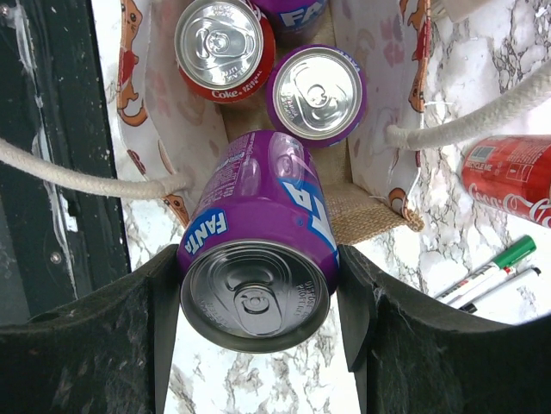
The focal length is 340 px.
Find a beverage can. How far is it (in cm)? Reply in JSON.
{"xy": [259, 254], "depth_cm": 11.6}
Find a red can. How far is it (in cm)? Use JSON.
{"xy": [505, 174], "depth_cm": 24.7}
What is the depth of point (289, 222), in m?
0.121
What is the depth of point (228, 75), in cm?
20.5
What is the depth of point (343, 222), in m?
0.190
